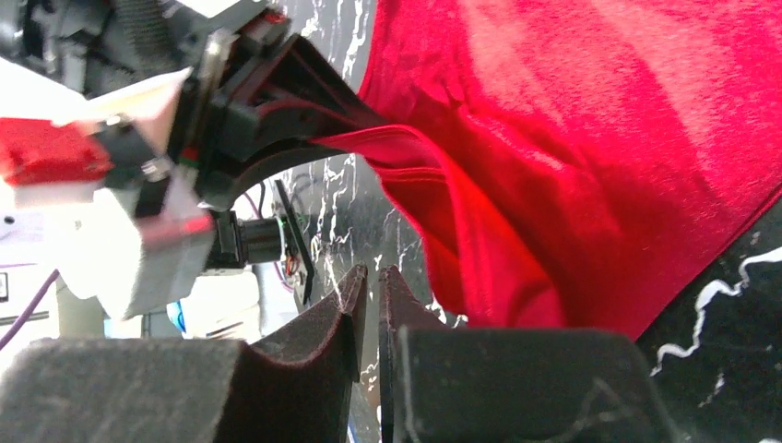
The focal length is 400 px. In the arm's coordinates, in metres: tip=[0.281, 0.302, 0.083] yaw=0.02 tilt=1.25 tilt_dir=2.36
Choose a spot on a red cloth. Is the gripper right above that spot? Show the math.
Red cloth: at (579, 174)
Where the gripper would land: (498, 256)
Gap right in the image ≈ 0.039 m
Gap up in the image ≈ 0.036 m
Image right, in the arm's axes = (cos(yaw), sin(yaw)) = (cos(0.02), sin(0.02)) = (1.000, 0.020)
Image up, in the arm's axes = (-sin(yaw), cos(yaw)) = (-0.020, 1.000)
Move = gap right * image right + gap up * image up = 0.039 * (1.000, 0.020) + 0.036 * (-0.020, 1.000) = (0.038, 0.037) m
New position = tip + move = (0.281, 0.302) + (0.038, 0.037) = (0.319, 0.339) m
Length of the move = sqrt(0.038^2 + 0.037^2) = 0.053 m
Lined up (within 0.02 m)? 0.053 >= 0.02, so no
